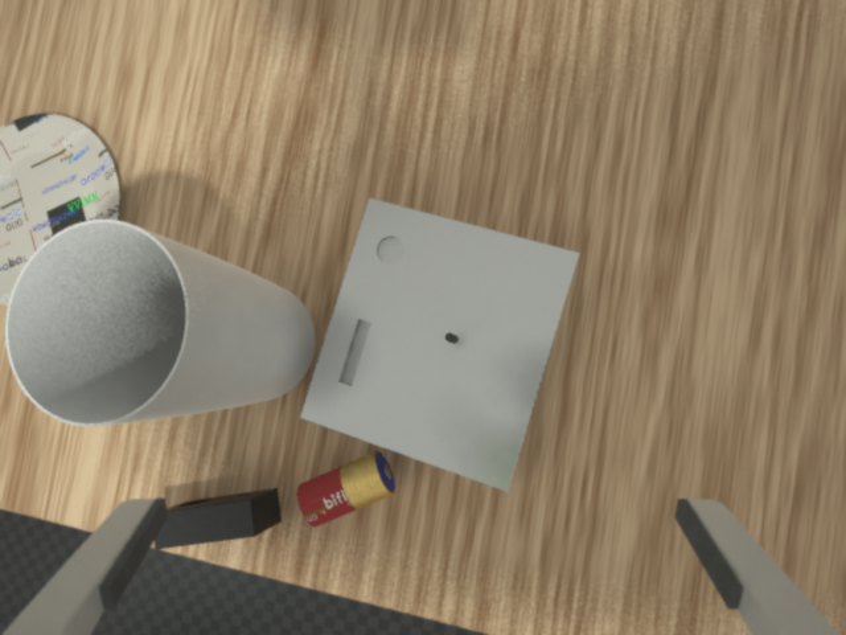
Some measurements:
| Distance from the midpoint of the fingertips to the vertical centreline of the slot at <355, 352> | 88 millimetres |
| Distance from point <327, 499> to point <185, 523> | 81 millimetres |
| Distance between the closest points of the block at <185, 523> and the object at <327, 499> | 21 millimetres |
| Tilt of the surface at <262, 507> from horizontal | 90° |
